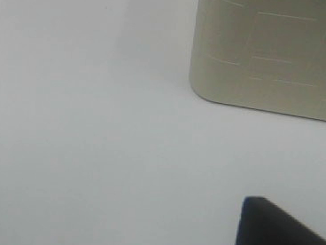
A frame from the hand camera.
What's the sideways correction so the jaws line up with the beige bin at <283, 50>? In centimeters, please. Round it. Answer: That's 16 cm right.
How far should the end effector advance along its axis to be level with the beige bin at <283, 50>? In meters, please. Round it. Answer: 0.28 m from the fingertips.
